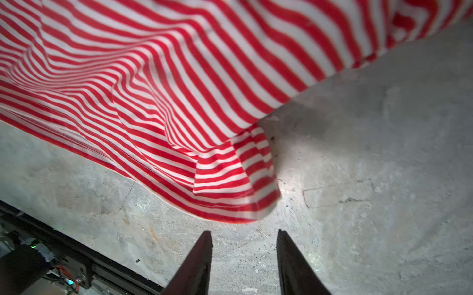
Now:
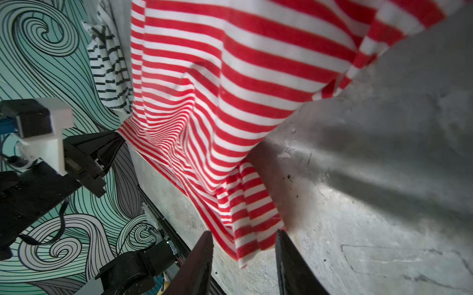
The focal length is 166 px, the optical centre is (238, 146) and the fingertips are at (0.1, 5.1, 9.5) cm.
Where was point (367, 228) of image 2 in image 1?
[326, 174]
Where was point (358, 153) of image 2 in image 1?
[334, 120]
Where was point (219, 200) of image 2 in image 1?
[206, 169]
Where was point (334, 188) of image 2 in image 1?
[311, 147]
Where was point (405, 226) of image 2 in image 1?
[349, 169]
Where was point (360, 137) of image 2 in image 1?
[339, 107]
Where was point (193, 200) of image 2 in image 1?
[132, 172]
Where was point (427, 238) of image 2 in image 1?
[359, 174]
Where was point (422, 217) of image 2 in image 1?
[359, 162]
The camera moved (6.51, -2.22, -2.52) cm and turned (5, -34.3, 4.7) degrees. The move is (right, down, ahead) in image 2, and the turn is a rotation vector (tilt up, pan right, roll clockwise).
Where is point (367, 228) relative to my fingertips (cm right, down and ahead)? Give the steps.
In image 1: (326, 174)
Lens distortion: small
With the camera's turn undone = (326, 174) rotated by (-5, 34.3, -4.7) degrees = (568, 202)
Disparity in x = 568 - 367 = 201 px
Pixels from centre = 568 - 238 = 330 px
Depth = (focal length · move right - pixels from centre · move ahead) / disparity = (166 · 6.51 - 330 · (-2.52)) / 201 = (1080.66 - (-831.6)) / 201 = 1912.26 / 201 = 9.5 cm
Right of the camera ≈ 7.4 cm
Down from the camera ≈ 4.4 cm
Offset = (right, down, depth) - fingertips = (7.4, 4.4, 9.5) - (0.1, 5.1, 9.5) = (7.3, -0.7, 0.0) cm
Between the fingers? no
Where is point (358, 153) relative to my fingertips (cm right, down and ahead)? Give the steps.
In image 1: (334, 120)
Lens distortion: small
With the camera's turn undone = (334, 120) rotated by (-5, 34.3, -4.7) degrees = (570, 96)
Disparity in x = 570 - 358 = 212 px
Pixels from centre = 570 - 238 = 332 px
Depth = (focal length · move right - pixels from centre · move ahead) / disparity = (166 · 6.51 - 332 · (-2.52)) / 212 = (1080.66 - (-836.64)) / 212 = 1917.3 / 212 = 9.0 cm
Right of the camera = (x - centre x) · depth / focal length = (358 - 238) · 9.0 / 166 = 6.5 cm
Down from the camera = (y - centre y) · depth / focal length = (153 - 146) · 9.0 / 166 = 0.4 cm
Offset = (right, down, depth) - fingertips = (6.5, 0.4, 9.0) - (0.1, 5.1, 9.5) = (6.4, -4.7, -0.5) cm
Between the fingers? no
